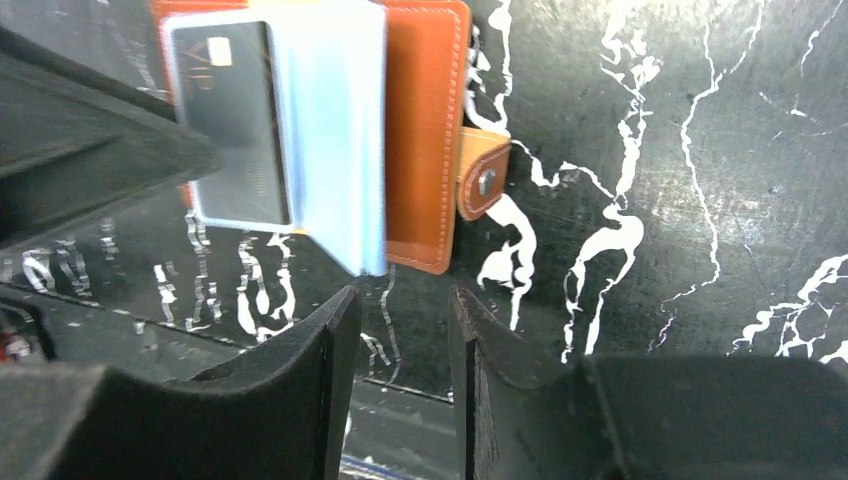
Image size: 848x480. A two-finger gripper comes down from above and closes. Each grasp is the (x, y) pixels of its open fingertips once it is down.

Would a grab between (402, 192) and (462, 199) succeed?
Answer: No

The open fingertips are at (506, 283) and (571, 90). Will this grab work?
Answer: No

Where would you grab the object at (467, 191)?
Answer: [[457, 271], [492, 78]]

